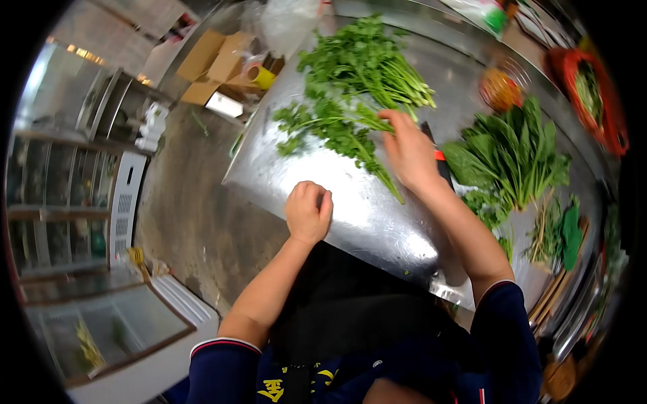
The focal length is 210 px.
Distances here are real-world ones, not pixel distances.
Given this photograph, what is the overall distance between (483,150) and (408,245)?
0.240m

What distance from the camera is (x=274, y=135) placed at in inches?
17.58

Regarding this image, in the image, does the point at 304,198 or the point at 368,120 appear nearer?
the point at 368,120

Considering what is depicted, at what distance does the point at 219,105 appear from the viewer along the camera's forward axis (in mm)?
1004

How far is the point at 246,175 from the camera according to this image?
17.79 inches

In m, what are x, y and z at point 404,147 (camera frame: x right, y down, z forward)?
(0.117, -0.075, 0.257)

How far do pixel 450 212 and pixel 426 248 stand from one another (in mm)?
135

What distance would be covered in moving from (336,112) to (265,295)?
0.314 m

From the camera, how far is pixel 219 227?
4.226ft

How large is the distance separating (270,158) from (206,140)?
1249 mm

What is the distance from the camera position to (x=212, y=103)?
101.5 cm

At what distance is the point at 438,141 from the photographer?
357 mm

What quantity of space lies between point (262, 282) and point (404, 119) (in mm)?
334

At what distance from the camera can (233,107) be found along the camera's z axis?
98.7cm

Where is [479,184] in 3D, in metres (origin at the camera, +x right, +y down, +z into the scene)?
(0.335, -0.039, 0.333)

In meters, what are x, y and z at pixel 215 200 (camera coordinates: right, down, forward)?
(-0.696, -0.018, 1.292)

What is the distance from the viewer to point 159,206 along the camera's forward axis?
1487 millimetres

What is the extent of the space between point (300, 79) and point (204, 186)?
3.939 feet

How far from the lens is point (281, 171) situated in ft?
1.419
